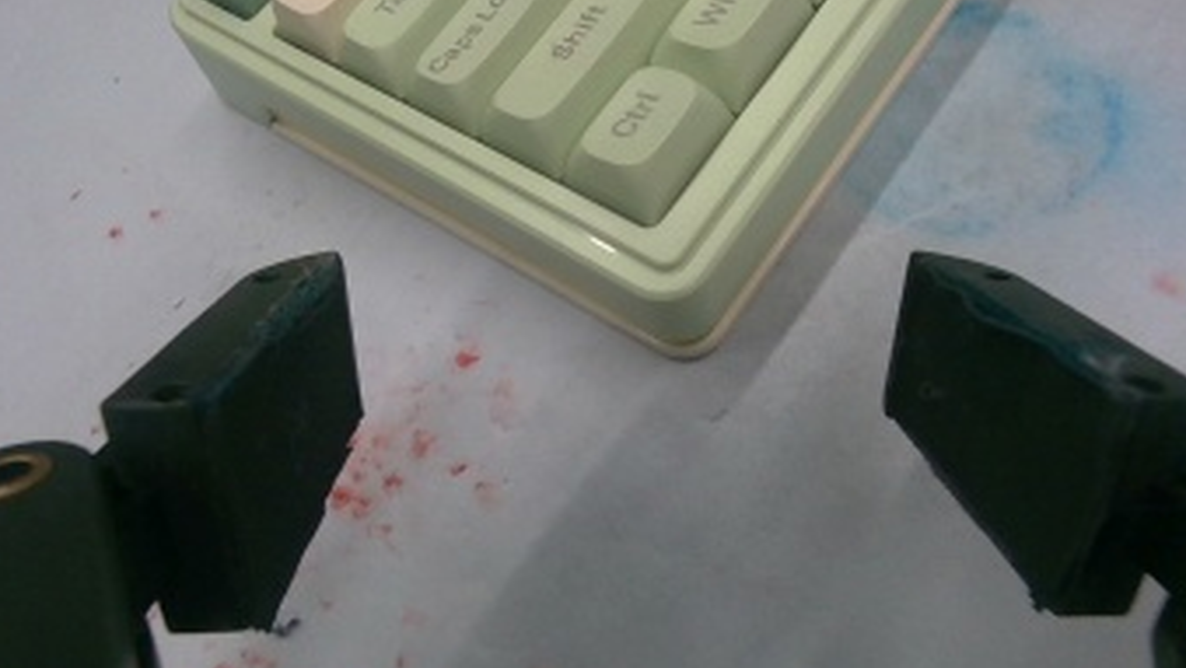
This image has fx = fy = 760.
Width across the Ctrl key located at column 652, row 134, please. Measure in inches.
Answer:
The Ctrl key located at column 652, row 134 is roughly 0.9 inches across.
